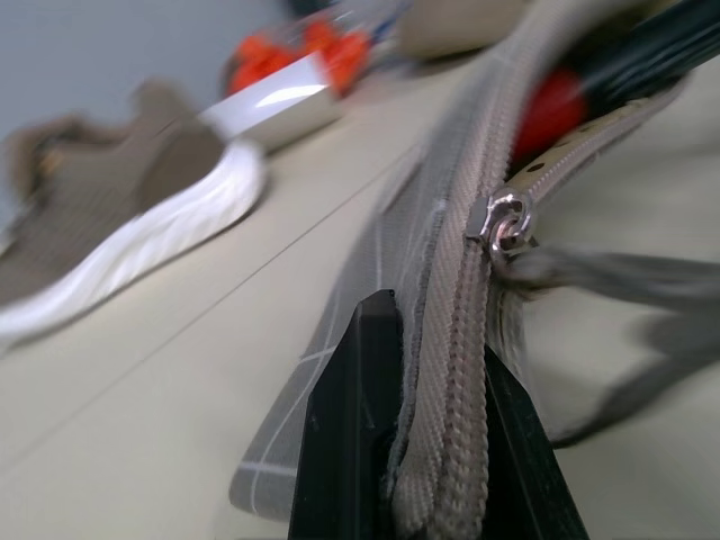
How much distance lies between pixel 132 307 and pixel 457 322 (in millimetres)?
286

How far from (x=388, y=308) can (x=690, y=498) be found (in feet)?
0.232

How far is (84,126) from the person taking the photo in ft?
1.049

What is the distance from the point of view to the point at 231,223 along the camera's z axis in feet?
1.067

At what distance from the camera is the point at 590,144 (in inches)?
3.73

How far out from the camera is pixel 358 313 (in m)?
0.073

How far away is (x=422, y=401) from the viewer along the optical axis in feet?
0.198

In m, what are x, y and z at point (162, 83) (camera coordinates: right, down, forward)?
(-0.137, -0.132, 0.309)

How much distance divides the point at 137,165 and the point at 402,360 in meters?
0.290

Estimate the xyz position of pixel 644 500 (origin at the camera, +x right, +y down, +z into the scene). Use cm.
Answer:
(5.5, 4.4, 8.6)

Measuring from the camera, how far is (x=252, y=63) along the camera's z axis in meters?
0.458

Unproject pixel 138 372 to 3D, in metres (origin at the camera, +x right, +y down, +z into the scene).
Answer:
(-0.114, 0.052, 0.229)

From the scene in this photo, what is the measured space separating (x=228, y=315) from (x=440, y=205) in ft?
0.591

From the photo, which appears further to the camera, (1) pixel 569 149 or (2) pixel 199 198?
(2) pixel 199 198

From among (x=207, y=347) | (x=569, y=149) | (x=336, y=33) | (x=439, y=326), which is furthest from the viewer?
(x=336, y=33)

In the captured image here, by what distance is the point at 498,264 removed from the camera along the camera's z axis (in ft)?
0.235

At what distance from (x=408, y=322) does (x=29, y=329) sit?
345 mm

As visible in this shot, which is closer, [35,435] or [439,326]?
[439,326]

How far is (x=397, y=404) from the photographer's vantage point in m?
0.061

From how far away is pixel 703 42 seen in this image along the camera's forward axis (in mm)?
103

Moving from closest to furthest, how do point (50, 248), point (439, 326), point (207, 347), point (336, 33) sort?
point (439, 326)
point (207, 347)
point (50, 248)
point (336, 33)

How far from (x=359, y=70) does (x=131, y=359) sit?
14.73 inches

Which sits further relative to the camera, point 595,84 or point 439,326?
point 595,84
